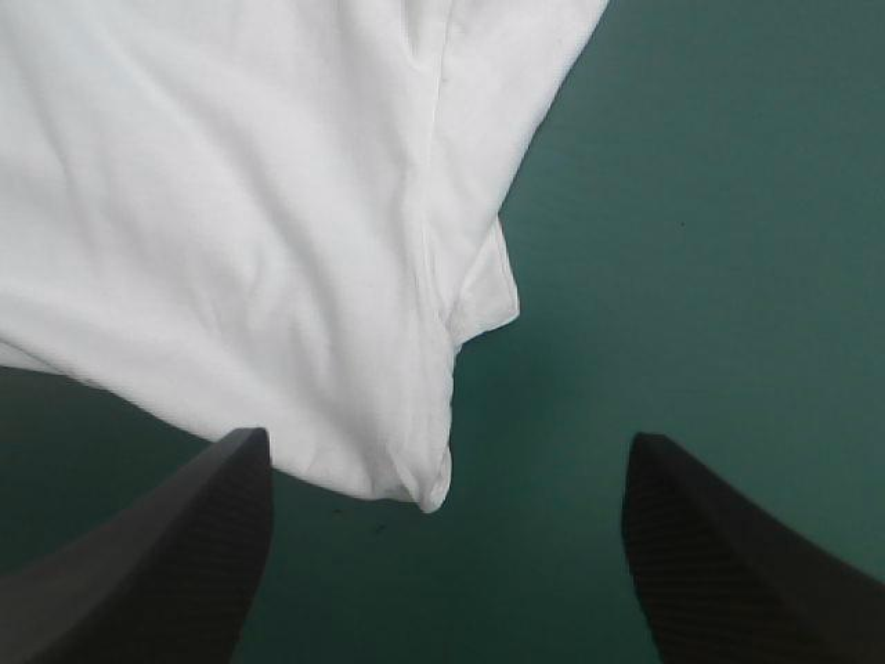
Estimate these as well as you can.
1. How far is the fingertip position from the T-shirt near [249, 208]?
approx 18.4 centimeters
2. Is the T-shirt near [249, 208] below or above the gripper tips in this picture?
above
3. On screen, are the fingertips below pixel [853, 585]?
no
